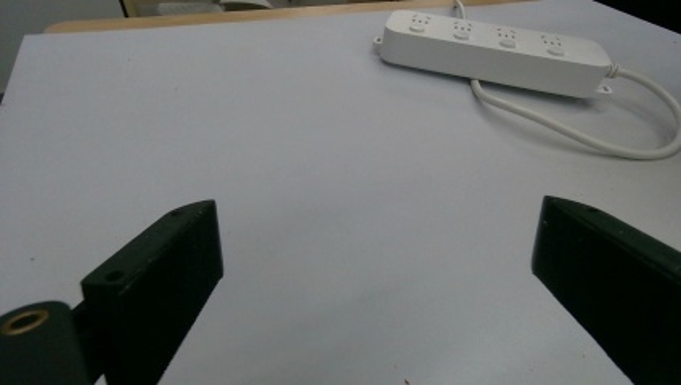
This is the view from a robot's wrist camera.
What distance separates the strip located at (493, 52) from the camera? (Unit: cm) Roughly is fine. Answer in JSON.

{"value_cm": 31}

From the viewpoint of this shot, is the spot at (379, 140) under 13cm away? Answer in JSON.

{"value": false}

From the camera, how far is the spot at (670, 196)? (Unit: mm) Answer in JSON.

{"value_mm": 244}

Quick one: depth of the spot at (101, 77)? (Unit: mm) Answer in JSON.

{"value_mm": 300}

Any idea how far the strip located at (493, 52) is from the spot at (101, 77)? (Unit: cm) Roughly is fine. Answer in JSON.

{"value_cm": 34}

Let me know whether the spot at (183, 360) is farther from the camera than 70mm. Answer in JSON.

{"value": true}

